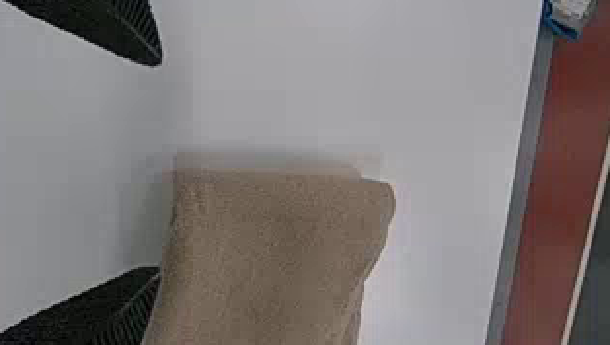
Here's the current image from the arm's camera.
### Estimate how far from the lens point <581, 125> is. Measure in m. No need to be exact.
2.28

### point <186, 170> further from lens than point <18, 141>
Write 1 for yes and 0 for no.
1

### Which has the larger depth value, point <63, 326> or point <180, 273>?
point <180, 273>

